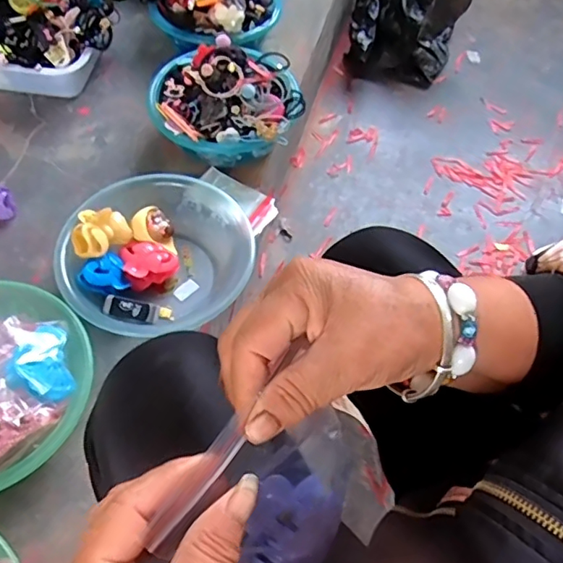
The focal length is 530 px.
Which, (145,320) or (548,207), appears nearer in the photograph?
(145,320)

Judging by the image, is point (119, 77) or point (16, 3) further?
point (119, 77)

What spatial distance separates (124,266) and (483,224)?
0.712 m

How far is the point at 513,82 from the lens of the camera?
1.290 metres

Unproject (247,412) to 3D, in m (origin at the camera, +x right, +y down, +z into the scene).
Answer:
(-0.015, 0.057, 0.231)

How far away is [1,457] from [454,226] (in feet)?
2.810

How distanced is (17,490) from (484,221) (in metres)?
0.915

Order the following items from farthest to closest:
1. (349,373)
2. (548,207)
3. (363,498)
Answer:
1. (548,207)
2. (363,498)
3. (349,373)

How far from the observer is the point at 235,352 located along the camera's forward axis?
23.8 cm

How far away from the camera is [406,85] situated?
4.245 ft

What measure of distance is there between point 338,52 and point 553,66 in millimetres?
561

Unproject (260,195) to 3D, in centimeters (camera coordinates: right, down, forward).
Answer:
(-3.1, -13.0, 80.6)

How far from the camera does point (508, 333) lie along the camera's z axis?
0.258m

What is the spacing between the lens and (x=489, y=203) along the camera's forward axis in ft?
3.573

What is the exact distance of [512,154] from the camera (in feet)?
3.840

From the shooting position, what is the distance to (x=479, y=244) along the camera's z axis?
101.8cm

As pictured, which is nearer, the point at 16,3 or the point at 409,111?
the point at 16,3

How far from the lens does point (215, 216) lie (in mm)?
739

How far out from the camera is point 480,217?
1068 millimetres

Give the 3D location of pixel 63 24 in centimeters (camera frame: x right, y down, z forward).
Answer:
(-34.0, -40.0, 83.4)

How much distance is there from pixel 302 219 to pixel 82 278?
49.3 cm

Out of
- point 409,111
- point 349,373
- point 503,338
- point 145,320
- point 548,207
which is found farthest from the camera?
point 409,111

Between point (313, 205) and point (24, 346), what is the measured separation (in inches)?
25.25
